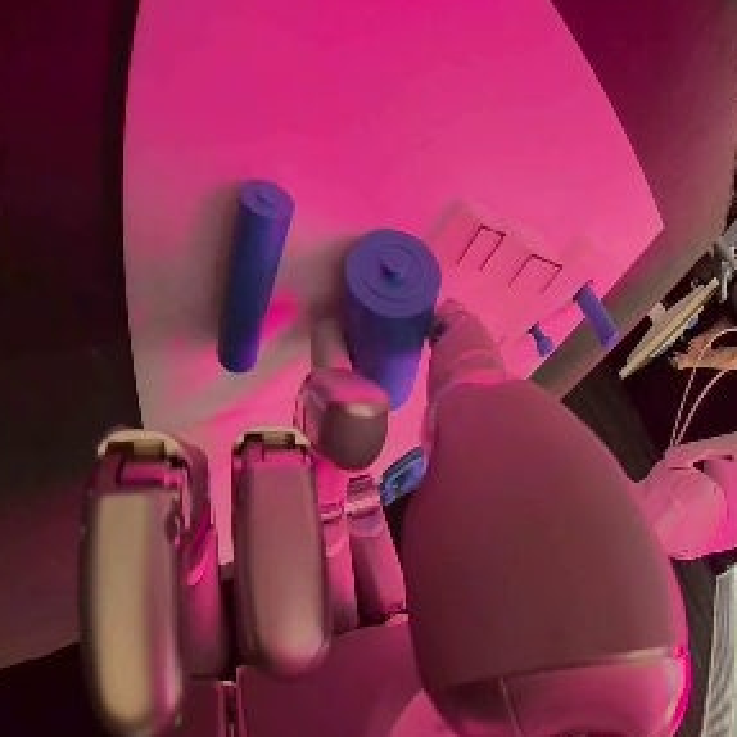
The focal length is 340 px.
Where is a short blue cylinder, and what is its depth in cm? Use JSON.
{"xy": [265, 214], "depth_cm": 6.9}
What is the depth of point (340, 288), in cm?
12.1
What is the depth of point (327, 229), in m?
0.099
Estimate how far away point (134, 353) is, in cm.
8.6
